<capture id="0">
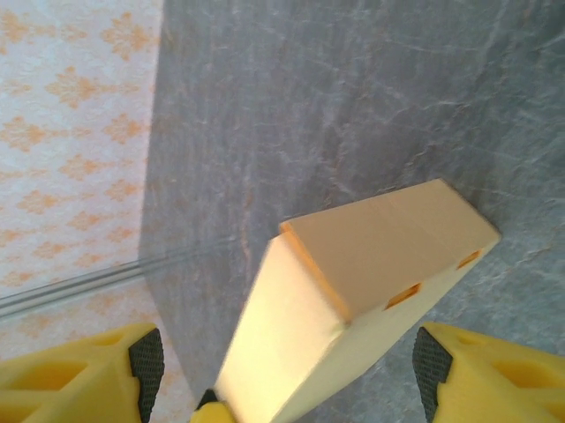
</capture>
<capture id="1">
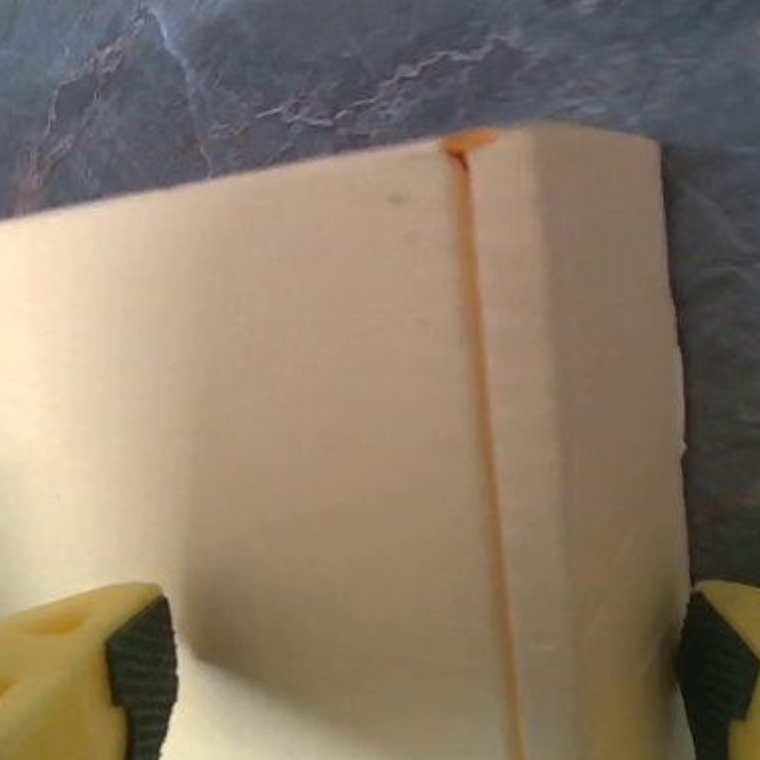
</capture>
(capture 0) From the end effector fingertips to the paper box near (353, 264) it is 36 millimeters.
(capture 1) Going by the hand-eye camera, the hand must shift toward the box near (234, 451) up.
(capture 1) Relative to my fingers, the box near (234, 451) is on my left.
